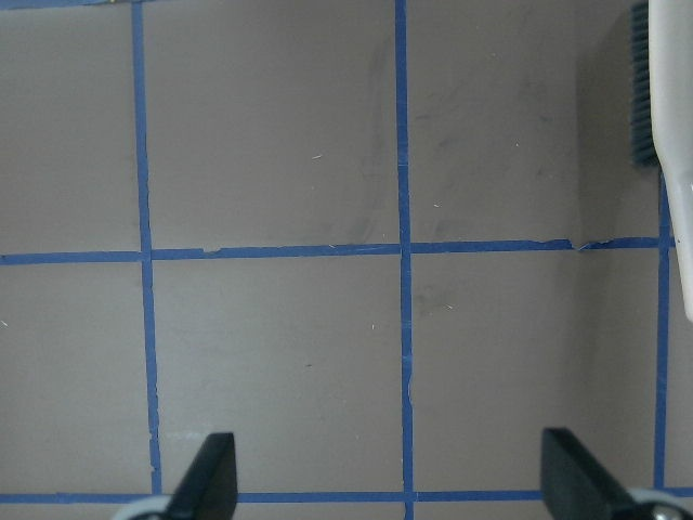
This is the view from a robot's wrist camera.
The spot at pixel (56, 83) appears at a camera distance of 46.5 centimeters.
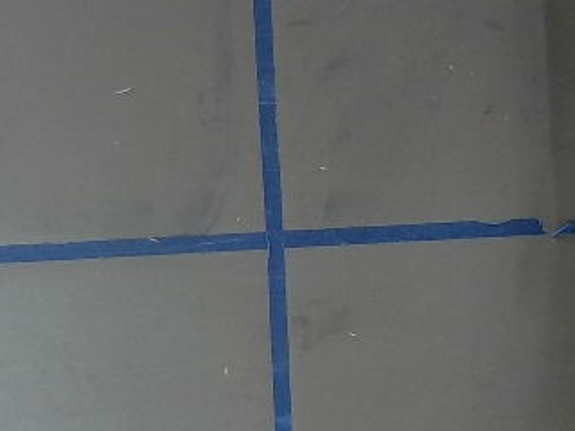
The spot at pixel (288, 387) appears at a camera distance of 47.0 centimeters.
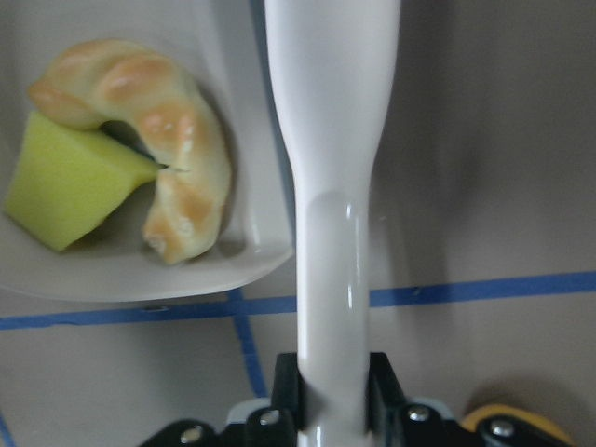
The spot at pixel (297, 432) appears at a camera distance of 12.8 centimeters.
